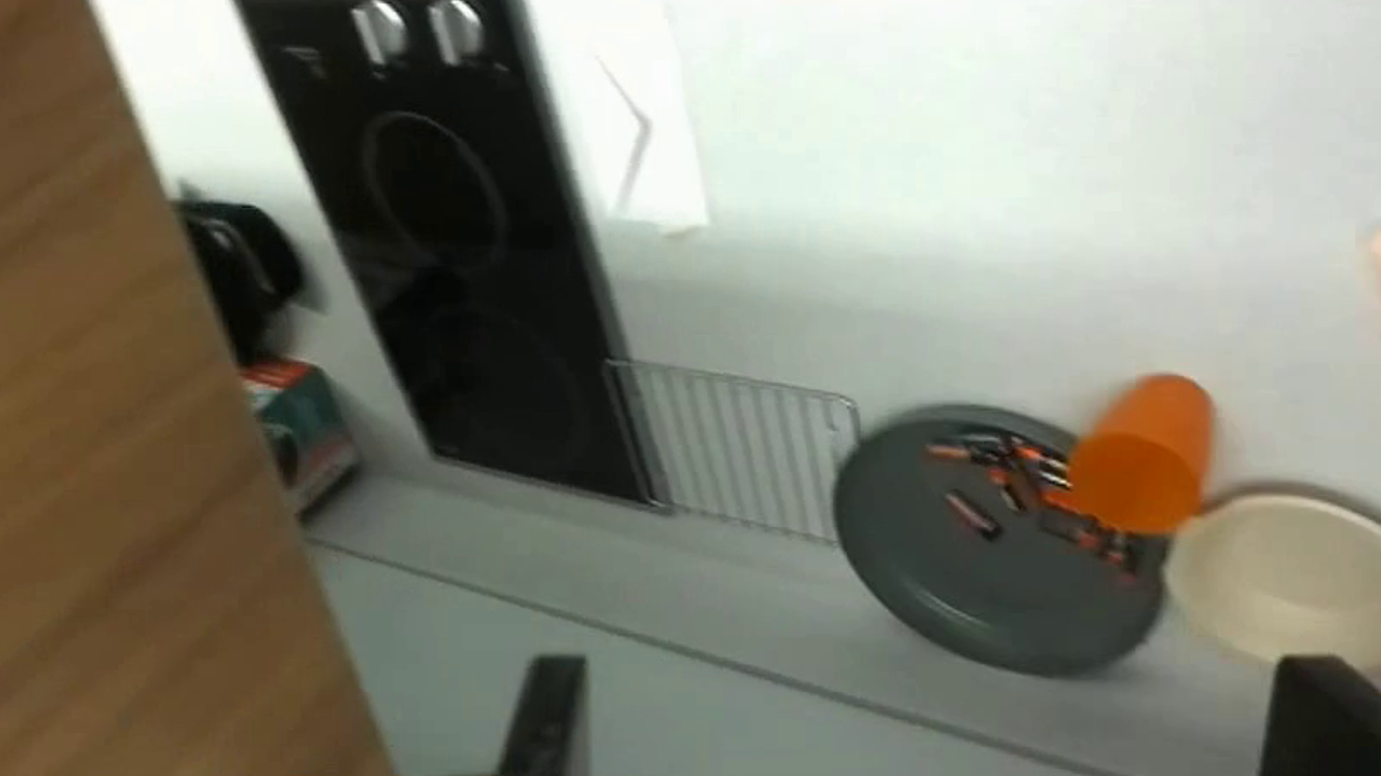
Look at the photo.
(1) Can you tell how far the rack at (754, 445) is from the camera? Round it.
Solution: 104cm.
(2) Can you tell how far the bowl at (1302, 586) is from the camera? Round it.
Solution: 84cm.
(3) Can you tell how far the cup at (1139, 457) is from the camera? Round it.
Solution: 74cm.
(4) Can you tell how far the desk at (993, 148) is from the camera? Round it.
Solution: 75cm.
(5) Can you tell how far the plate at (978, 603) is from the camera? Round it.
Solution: 99cm.
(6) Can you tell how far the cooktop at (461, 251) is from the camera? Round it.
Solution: 107cm.
